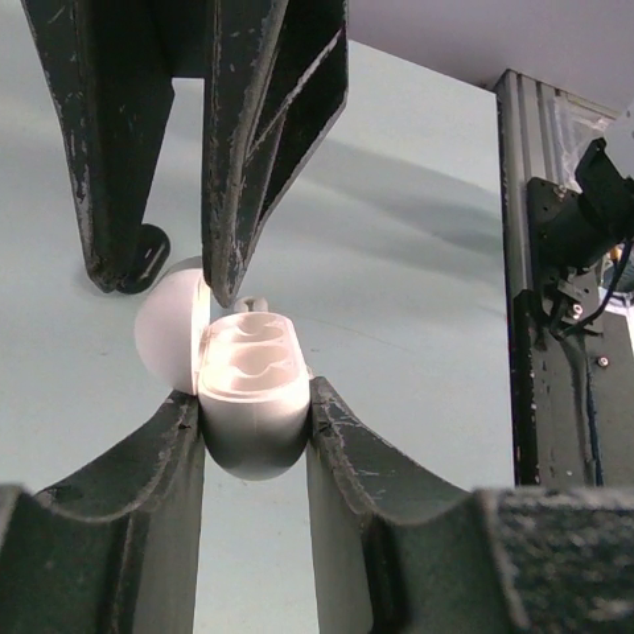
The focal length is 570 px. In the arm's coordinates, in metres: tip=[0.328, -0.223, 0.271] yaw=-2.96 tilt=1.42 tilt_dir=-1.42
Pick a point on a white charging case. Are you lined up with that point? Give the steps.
White charging case: at (229, 359)
Going straight down, the gripper lands at: (260, 390)
Gap right in the image ≈ -0.013 m
Gap up in the image ≈ -0.007 m (measured parallel to the ground, though from here the point appears above the landing spot)
Image right, in the arm's axes = (cos(yaw), sin(yaw)) = (cos(-2.96), sin(-2.96)) = (-0.984, -0.181)
Image up, in the arm's axes = (-sin(yaw), cos(yaw)) = (0.181, -0.984)
Move = gap right × image right + gap up × image up = -0.013 × (-0.984, -0.181) + (-0.007) × (0.181, -0.984) = (0.012, 0.009) m
Target = tip + move = (0.328, -0.223) + (0.012, 0.009) = (0.340, -0.214) m
Distance to move = √(0.012² + 0.009²) = 0.015 m
Lined up (within 0.02 m)? 0.015 < 0.02, so yes
